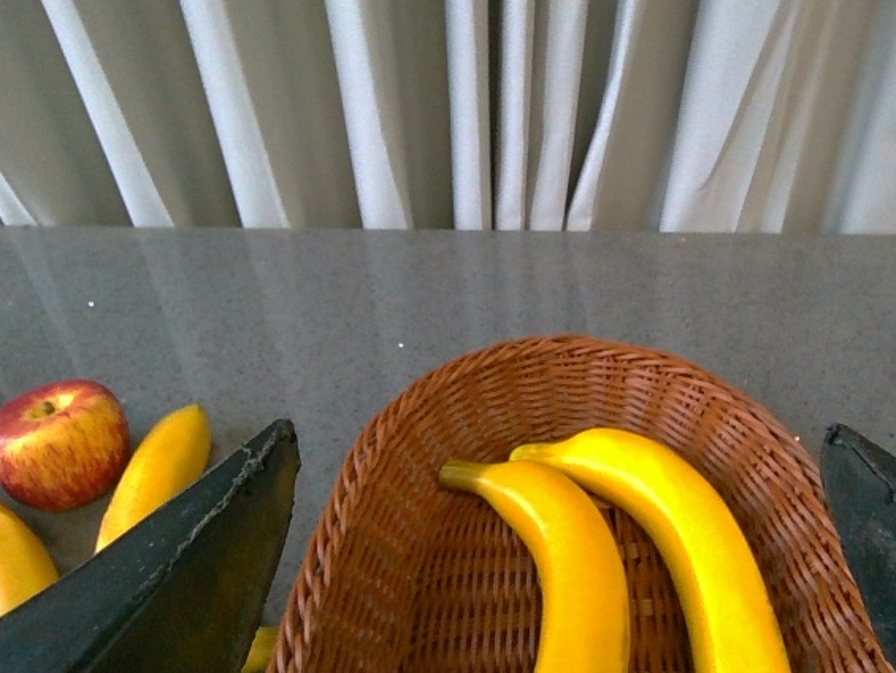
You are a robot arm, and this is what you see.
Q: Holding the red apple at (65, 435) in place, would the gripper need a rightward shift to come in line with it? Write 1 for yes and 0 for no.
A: 0
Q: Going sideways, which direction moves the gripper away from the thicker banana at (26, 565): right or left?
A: right
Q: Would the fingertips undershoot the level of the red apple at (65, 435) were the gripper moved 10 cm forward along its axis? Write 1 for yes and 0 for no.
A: 1
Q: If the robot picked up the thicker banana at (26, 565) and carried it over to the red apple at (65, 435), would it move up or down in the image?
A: up
